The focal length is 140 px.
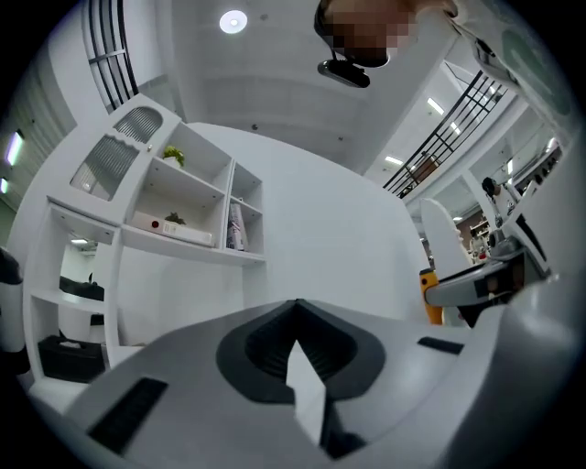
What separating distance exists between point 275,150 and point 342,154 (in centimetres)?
449.8

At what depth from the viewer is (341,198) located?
142.3 cm

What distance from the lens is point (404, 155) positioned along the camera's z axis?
4.204 metres

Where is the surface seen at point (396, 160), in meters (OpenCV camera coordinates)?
(4.183, -3.020, 4.516)

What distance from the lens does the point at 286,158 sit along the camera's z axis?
4.975ft

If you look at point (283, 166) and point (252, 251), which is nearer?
point (252, 251)

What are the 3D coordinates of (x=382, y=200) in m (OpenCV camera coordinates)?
(1.201, -0.464, 1.669)

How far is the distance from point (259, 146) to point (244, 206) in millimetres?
1201

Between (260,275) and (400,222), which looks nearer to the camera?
(260,275)

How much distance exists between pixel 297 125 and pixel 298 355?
5275 mm

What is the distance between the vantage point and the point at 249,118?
330.9 cm

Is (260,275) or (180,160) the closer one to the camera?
(180,160)

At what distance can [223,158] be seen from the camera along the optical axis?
30.13 inches

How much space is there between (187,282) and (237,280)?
38.6 cm

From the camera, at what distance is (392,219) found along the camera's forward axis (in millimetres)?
1544

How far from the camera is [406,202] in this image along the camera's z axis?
3305 millimetres

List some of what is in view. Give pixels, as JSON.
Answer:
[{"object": "orange handle", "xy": [434, 313]}]

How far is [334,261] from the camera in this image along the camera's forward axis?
1075mm
